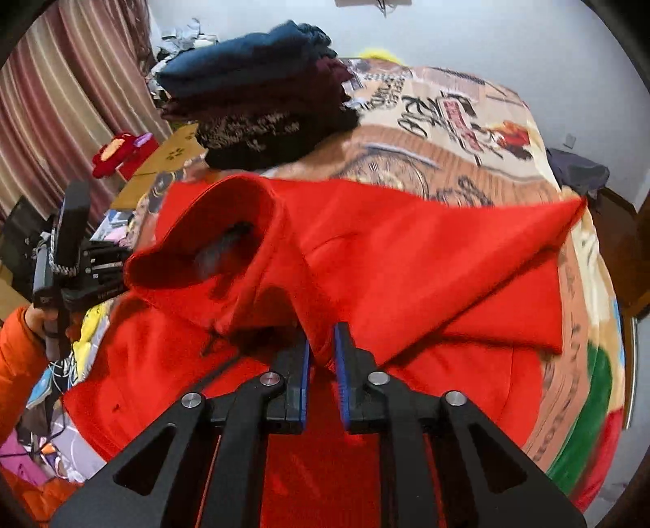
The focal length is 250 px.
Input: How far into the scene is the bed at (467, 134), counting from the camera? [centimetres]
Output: ~36 centimetres.
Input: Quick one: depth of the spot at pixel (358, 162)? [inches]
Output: ~13 inches.
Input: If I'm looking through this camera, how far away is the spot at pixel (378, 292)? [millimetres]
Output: ~151 millimetres.
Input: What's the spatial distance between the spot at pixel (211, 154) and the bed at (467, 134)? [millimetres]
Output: ~488 millimetres.
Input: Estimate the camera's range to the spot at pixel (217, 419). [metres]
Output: ~0.06 metres.
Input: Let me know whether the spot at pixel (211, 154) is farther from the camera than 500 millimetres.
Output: No.
